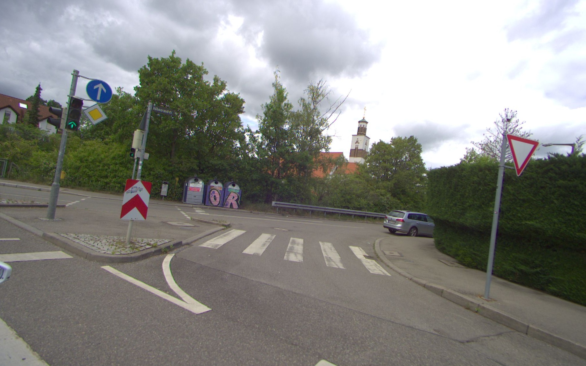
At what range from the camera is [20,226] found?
6.57 meters

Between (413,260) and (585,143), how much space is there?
5.03 meters

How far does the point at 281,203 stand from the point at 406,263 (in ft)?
42.2

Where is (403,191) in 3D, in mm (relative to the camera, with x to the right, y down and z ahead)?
(9878, 48, 27296)

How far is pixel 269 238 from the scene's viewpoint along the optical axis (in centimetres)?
1037

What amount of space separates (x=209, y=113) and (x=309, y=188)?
836 cm

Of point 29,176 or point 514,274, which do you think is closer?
point 514,274

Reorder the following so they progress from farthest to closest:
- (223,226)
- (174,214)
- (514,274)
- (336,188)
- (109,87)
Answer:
(336,188)
(174,214)
(223,226)
(109,87)
(514,274)

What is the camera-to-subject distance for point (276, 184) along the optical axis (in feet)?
69.2

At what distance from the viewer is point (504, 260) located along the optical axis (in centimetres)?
775

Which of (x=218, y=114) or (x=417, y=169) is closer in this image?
(x=218, y=114)

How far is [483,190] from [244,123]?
16224mm

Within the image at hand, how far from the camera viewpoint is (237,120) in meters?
21.3

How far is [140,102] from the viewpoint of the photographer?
19.0m

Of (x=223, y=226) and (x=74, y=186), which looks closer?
(x=223, y=226)

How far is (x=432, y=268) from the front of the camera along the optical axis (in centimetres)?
827

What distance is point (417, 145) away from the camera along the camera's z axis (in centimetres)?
2848

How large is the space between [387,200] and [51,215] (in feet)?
75.1

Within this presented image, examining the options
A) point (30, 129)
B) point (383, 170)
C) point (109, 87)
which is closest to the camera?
point (109, 87)

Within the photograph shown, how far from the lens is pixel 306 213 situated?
866 inches

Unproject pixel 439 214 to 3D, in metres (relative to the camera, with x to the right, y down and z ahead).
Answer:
(5.16, 0.79, 10.72)

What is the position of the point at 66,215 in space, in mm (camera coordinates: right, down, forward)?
(-6520, 680, 8612)

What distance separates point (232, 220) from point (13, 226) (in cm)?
812
